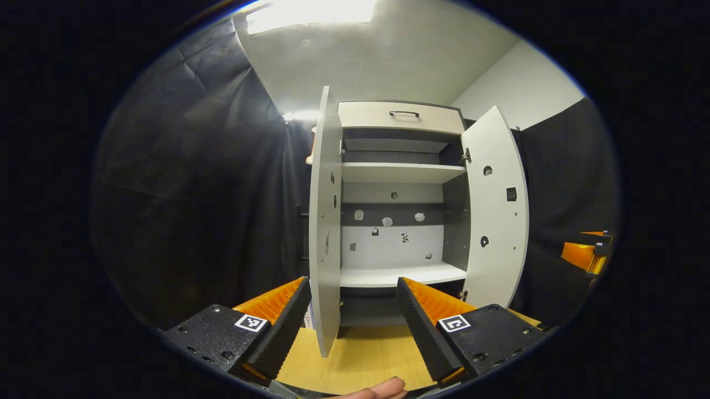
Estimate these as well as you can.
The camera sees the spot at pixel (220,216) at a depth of 52.1 centimetres.
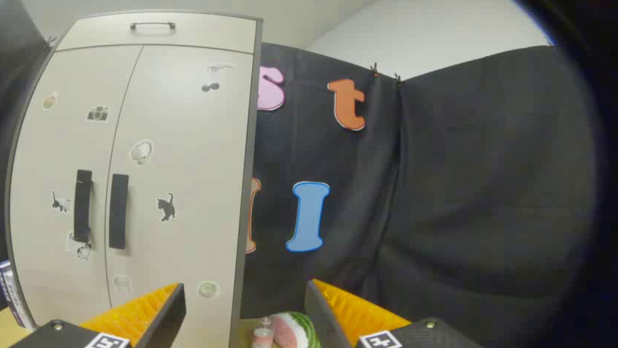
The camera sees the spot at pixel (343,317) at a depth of 10.7 centimetres.
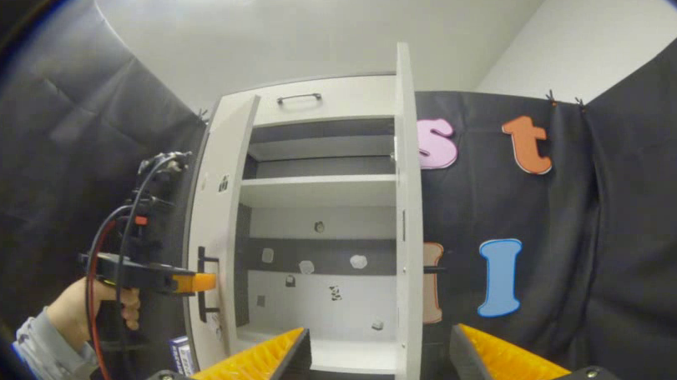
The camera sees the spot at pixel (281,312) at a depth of 75.0 centimetres.
